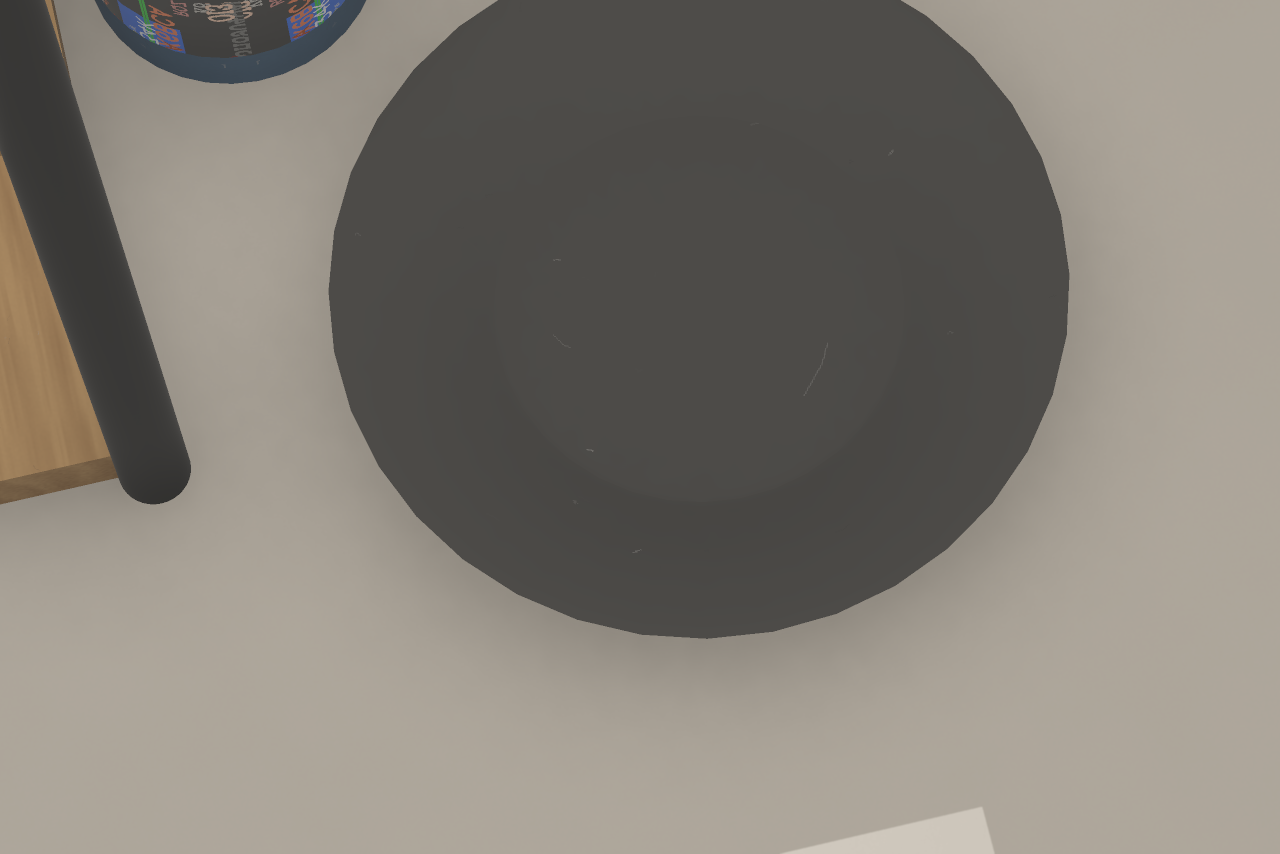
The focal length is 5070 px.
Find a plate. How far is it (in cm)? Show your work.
Location: (699, 303)
Endpoints: (331, 319), (1066, 319)
Size in pixels = 1066 − 331 = 735 px
True size ≈ 15.7 cm
Depth = focal length × true size ÷ size in pixels = 5070 × 15.7 ÷ 735 = 108.3 cm
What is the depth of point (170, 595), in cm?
108.8
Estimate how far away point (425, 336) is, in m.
1.094
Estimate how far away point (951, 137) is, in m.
1.104
